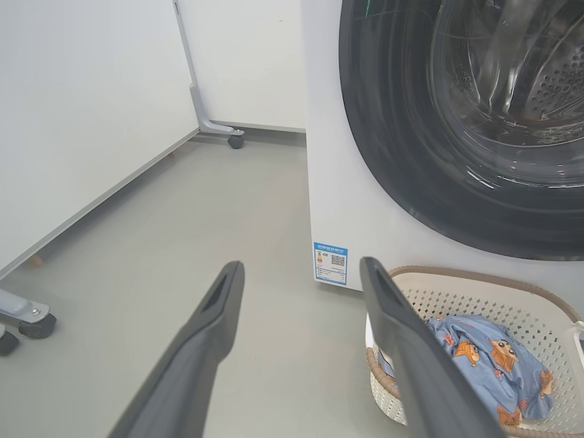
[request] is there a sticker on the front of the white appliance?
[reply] Yes, there's a blue and white sticker near its lower left corner.
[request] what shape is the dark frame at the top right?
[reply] Round, like a ring
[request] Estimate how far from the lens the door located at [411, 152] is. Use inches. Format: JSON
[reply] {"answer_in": 14.5}
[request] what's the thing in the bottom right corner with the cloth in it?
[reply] It's a cream-colored laundry basket with a tan rim.
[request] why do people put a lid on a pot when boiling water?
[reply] The lid traps heat and steam, so the water boils faster.
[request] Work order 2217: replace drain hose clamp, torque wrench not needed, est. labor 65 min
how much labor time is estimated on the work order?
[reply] 65 min
